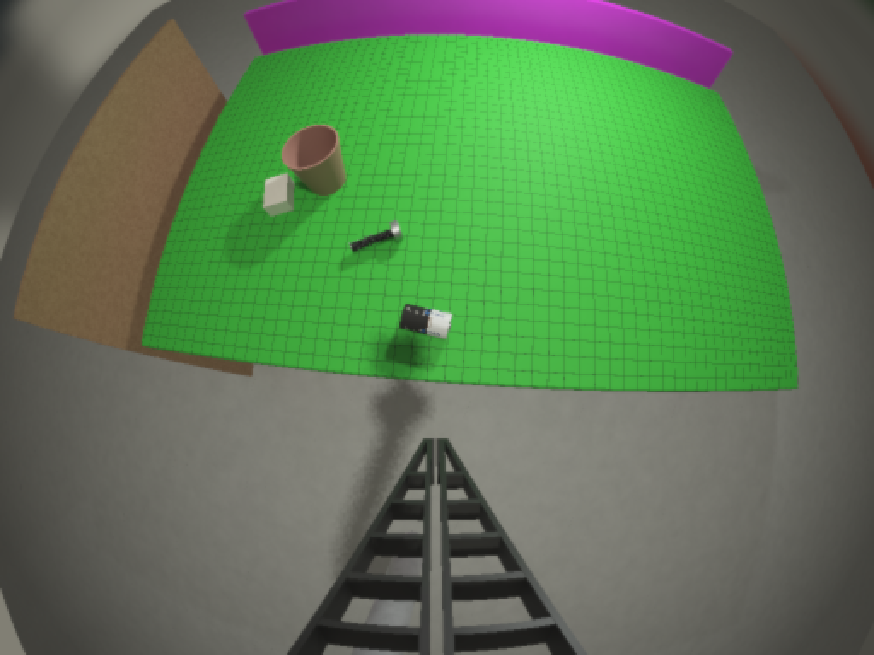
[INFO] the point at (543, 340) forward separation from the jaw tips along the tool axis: 29.5cm
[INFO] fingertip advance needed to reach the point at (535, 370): 27.7cm
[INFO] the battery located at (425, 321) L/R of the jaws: Left
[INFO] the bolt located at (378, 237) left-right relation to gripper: Left
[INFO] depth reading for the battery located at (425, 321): 43.2cm
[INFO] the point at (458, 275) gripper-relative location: Right 3.2cm, up 3.9cm and forward 34.1cm
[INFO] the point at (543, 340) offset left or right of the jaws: Right 14.4cm
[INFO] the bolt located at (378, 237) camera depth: 47.3cm
